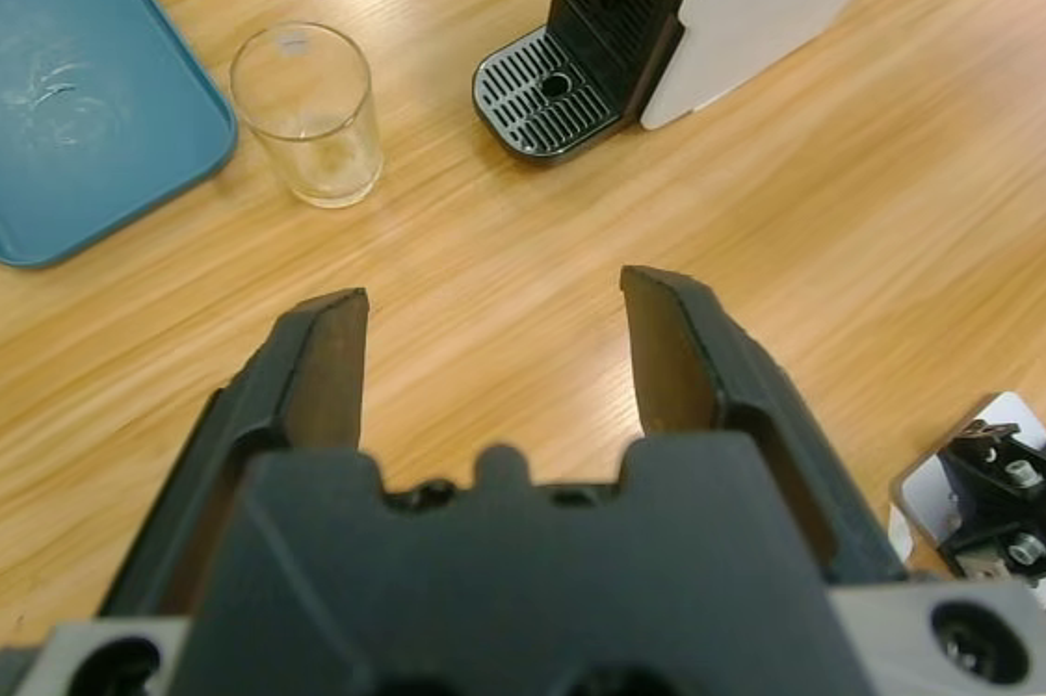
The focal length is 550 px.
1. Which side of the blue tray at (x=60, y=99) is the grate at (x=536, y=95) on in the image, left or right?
right
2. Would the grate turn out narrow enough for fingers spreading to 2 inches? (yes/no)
No
